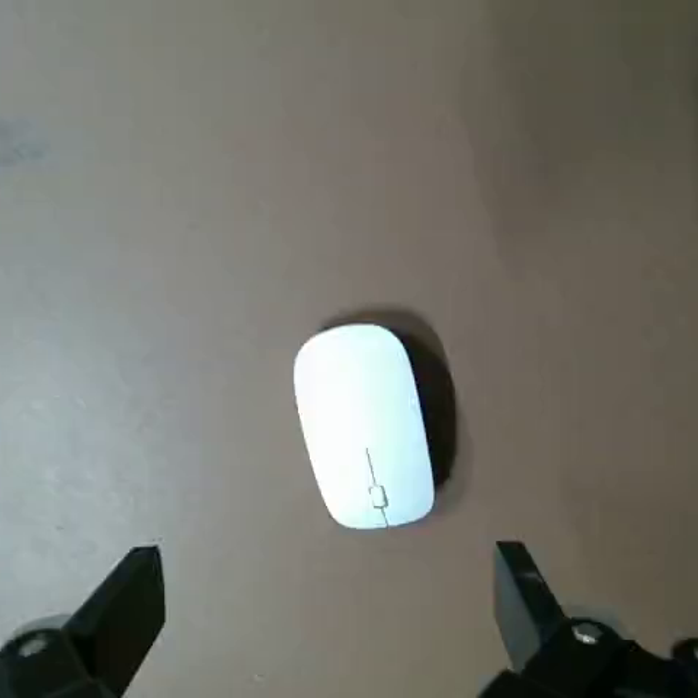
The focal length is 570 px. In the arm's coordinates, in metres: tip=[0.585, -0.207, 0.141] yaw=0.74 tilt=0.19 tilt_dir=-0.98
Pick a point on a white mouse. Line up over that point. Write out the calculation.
White mouse: at (354, 374)
Where the gripper would land: (352, 395)
Error right in the picture ≈ 0.001 m
Error up in the picture ≈ 0.010 m
Picture right, in the arm's axes = (cos(yaw), sin(yaw)) = (cos(0.74), sin(0.74)) = (0.738, 0.674)
Picture up, in the arm's axes = (-sin(yaw), cos(yaw)) = (-0.674, 0.738)
Move = error right × picture right + error up × picture up = 0.001 × (0.738, 0.674) + 0.010 × (-0.674, 0.738) = (-0.006, 0.008) m
Target = tip + move = (0.585, -0.207) + (-0.006, 0.008) = (0.579, -0.199) m
Length of the move = √((-0.006)² + 0.008²) = 0.010 m
Lined up to begin with (within 0.02 m)? 0.010 < 0.02, so yes
